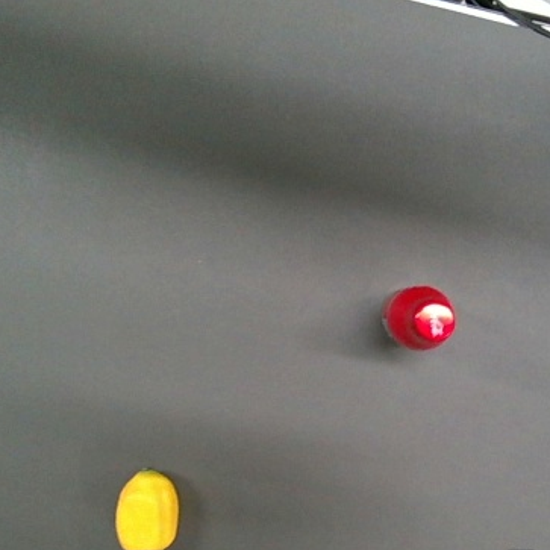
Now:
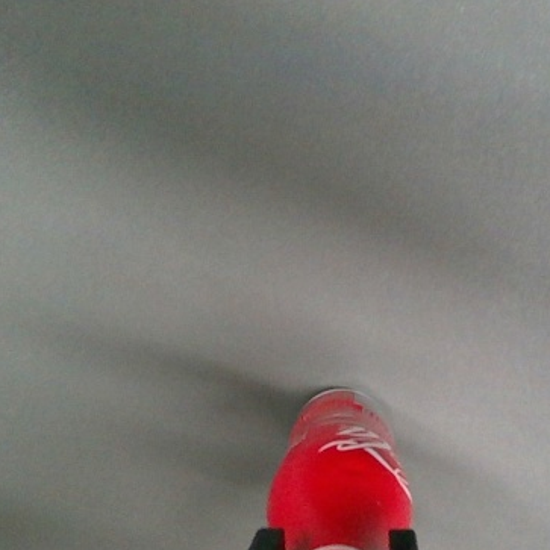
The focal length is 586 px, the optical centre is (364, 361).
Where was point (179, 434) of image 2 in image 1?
[327, 342]
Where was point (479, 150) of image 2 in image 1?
[465, 159]
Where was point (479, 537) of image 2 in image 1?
[504, 376]
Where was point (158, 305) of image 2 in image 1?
[307, 272]
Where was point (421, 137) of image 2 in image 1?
[433, 158]
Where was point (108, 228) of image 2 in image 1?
[275, 235]
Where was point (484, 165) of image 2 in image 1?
[469, 167]
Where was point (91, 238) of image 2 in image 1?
[267, 242]
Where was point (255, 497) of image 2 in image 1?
[374, 372]
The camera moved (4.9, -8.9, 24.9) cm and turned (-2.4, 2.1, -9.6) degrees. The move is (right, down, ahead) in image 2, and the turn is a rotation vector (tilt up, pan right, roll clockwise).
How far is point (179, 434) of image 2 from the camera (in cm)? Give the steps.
Same point in image 1: (327, 342)
Lens distortion: small
With the camera's turn undone = (327, 342) rotated by (2.4, -2.1, 9.6) degrees = (311, 310)
Disparity in x = 311 − 179 = 132 px
Pixels from centre = 311 − 364 = -53 px
Depth = (focal length × move right − pixels from centre × move ahead) / disparity = (586 × 4.9 − (-53) × 24.9) / 132 = (2871.4 − (-1319.7)) / 132 = 4191.1 / 132 = 31.8 cm
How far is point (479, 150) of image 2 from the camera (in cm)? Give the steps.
Same point in image 1: (465, 159)
Lens distortion: small
With the camera's turn undone = (465, 159) rotated by (2.4, -2.1, 9.6) degrees = (479, 151)
Disparity in y = 151 − 150 = 1 px, too small to triangulate
Estimated depth ≈ 30.2 cm
